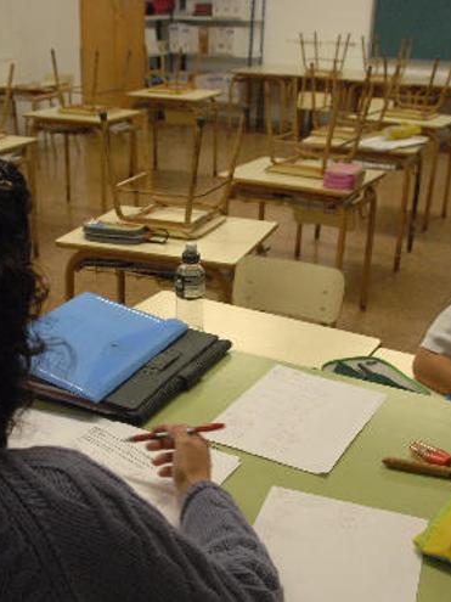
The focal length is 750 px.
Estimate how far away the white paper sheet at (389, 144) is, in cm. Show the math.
Endpoints: (358, 144), (426, 142)
True span ≈ 38.4 cm
Span in the image = √((426 - 358)² + (144 - 142)²) = 68 px
Depth = focal length · true span / span in the image = 750 · 38.4 / 68 = 423.5 cm
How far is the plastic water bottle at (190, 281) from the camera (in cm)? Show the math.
Endpoints: (191, 242), (191, 327)
True span ≈ 22.8 cm
Span in the image = 327 - 242 = 85 px
Depth = focal length · true span / span in the image = 750 · 22.8 / 85 = 201.2 cm
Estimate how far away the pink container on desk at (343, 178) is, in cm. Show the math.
Endpoints: (323, 176), (363, 176)
True span ≈ 18.0 cm
Span in the image = 363 - 323 = 40 px
Depth = focal length · true span / span in the image = 750 · 18.0 / 40 = 337.5 cm
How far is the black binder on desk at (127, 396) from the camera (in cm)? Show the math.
Endpoints: (40, 399), (230, 342)
True span ≈ 36.6 cm
Span in the image = √((230 - 40)² + (399 - 342)²) = 198 px
Depth = focal length · true span / span in the image = 750 · 36.6 / 198 = 138.6 cm
